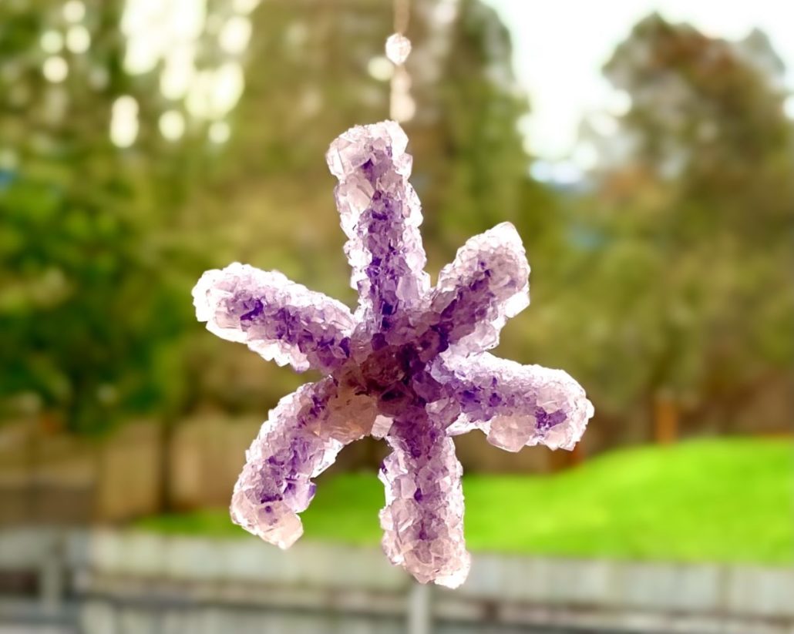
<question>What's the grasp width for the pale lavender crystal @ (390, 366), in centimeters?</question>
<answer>7.2 cm wide.</answer>
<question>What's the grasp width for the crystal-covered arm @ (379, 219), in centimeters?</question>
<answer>1.6 cm wide.</answer>
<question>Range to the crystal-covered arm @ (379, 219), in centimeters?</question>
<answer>Roughly 24.9 cm from the viewpoint.</answer>
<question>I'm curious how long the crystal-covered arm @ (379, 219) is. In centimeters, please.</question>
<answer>Roughly 4.1 cm at its longest.</answer>
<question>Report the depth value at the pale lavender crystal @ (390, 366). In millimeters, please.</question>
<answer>Maybe 247 mm.</answer>
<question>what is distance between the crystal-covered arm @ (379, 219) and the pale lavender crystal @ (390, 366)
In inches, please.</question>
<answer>The distance is about 1.2 in.</answer>
